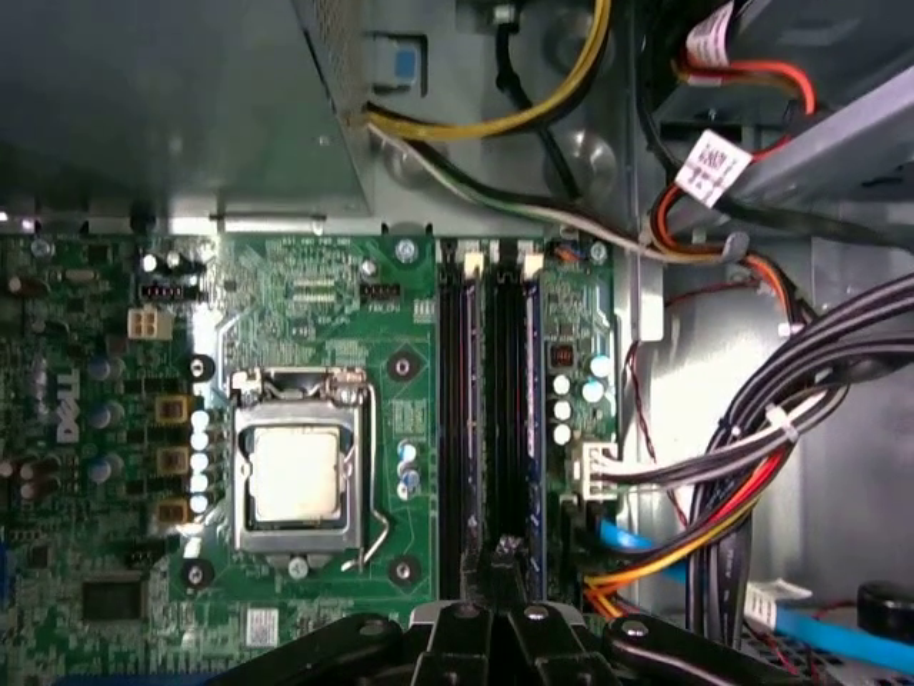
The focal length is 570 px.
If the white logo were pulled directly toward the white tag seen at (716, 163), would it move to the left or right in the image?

right

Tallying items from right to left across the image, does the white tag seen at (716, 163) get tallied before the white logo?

yes

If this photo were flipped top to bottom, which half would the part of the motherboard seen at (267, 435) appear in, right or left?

left

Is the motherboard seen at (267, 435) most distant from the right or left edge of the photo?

right

